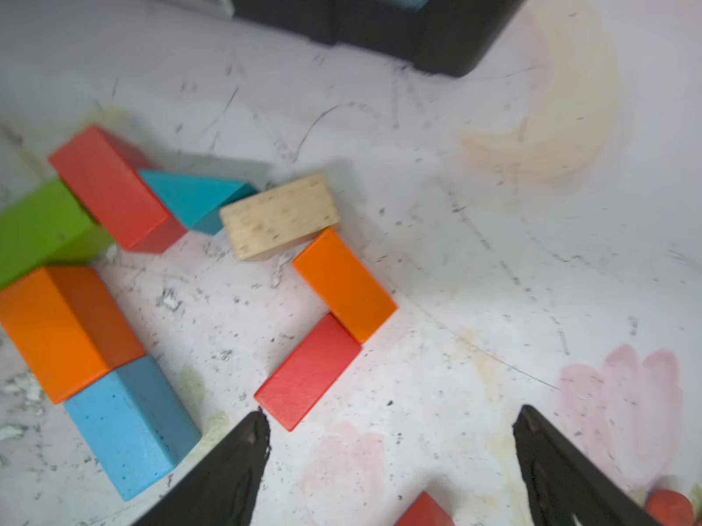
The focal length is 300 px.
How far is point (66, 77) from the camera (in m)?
0.180
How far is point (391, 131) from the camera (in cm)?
20.5
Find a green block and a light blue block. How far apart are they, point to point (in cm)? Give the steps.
Green block: pixel (46, 231), depth ≈ 14.9 cm
Light blue block: pixel (130, 417), depth ≈ 15.2 cm
Gap in the image plane ≈ 9.8 cm
Depth gap = 15.2 - 14.9 = 0.3 cm
Distance = √(gap in the image plane² + depth gap²) = √(9.8² + 0.3²) = 9.8 cm
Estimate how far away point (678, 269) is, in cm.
23.0
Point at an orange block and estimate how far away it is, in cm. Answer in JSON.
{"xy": [60, 318], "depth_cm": 14.9}
